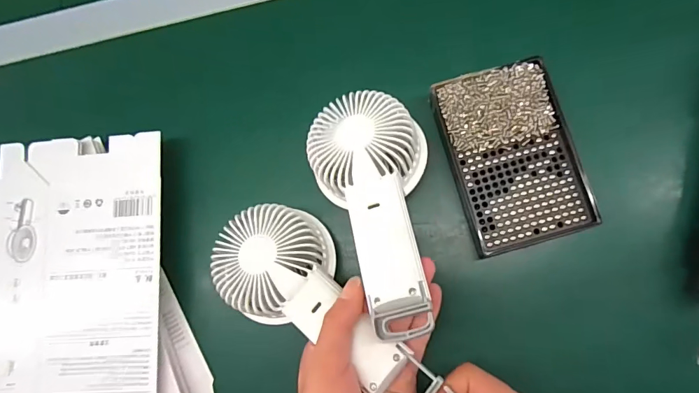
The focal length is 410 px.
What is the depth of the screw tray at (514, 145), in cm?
31.3
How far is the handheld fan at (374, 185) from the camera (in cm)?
28.8
